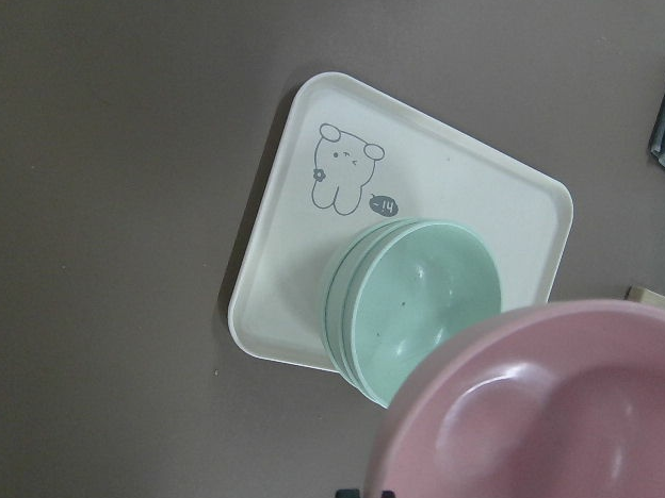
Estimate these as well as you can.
[INFO] excess range of pixel (322, 363) relative to pixel (535, 425): 18.8 centimeters
[INFO] pixel (504, 156) distance from viewpoint: 45.1 centimeters
[INFO] lens-to-pixel (601, 416) distance: 21.1 centimeters
[INFO] pixel (536, 484) observed depth: 21.7 centimeters
[INFO] pixel (126, 137) depth: 32.3 centimeters
[INFO] depth of pixel (275, 269): 37.6 centimeters
[INFO] measured distance pixel (504, 156) to pixel (536, 484): 30.7 centimeters
